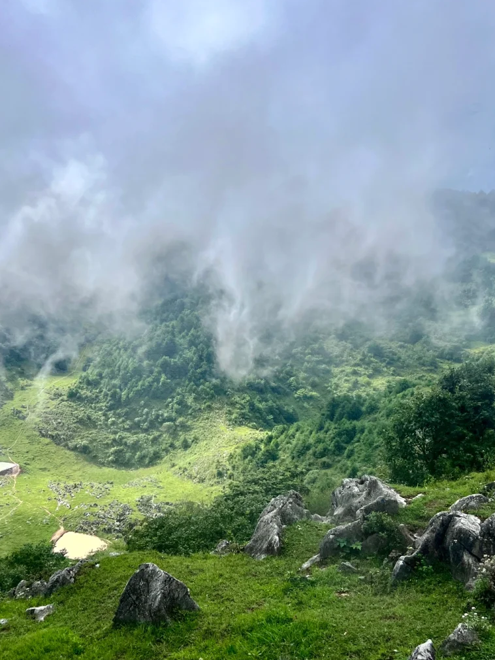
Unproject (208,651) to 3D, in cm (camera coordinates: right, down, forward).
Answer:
(-188, 1526, 2207)

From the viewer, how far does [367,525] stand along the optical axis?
33.5m

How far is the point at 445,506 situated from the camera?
38.5 m

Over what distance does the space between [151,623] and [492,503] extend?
78.3ft

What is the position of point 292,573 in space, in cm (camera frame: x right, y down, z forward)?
(308, 1706, 3293)

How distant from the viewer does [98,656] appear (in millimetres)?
24294

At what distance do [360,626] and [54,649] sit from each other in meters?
16.8

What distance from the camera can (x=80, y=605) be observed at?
32.5 meters

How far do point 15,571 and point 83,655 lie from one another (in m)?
27.5

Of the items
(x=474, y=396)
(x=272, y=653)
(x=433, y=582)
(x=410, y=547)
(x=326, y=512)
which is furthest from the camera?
(x=474, y=396)

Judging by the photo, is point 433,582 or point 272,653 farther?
point 433,582

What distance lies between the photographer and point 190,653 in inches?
883

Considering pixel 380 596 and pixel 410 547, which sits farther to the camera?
pixel 410 547

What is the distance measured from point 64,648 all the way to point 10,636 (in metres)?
6.25

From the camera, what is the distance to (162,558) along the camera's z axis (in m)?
41.5

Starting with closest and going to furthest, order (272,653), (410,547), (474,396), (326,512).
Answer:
(272,653)
(410,547)
(326,512)
(474,396)

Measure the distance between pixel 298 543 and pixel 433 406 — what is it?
3337 centimetres

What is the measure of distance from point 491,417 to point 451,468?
11687 millimetres

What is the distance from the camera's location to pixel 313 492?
69.7 metres

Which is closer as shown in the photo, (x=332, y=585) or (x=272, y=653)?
(x=272, y=653)

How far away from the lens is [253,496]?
6861 centimetres

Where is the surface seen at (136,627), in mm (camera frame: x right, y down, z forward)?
(-6316, 16927, 26233)

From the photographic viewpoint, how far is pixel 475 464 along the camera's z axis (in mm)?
58082
